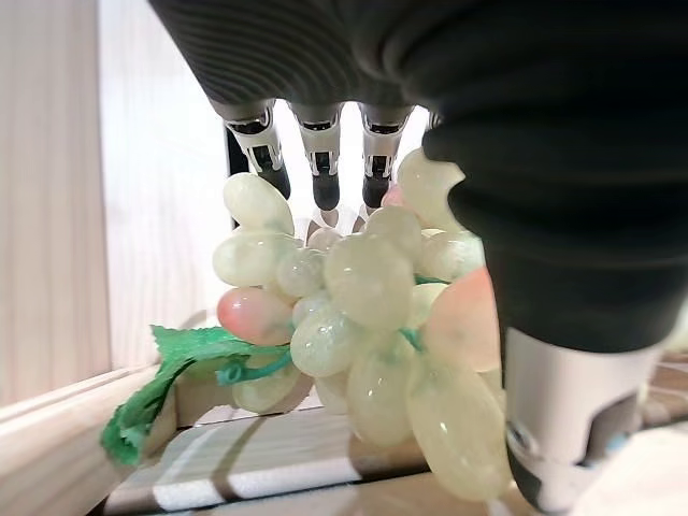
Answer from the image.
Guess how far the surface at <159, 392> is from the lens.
Looking through the camera, the surface at <159, 392> is about 4.6 inches away.
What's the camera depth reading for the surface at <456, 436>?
The surface at <456, 436> has a depth from the camera of 3.2 inches.
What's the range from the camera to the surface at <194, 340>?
Measured from the camera, the surface at <194, 340> is 5.0 inches away.
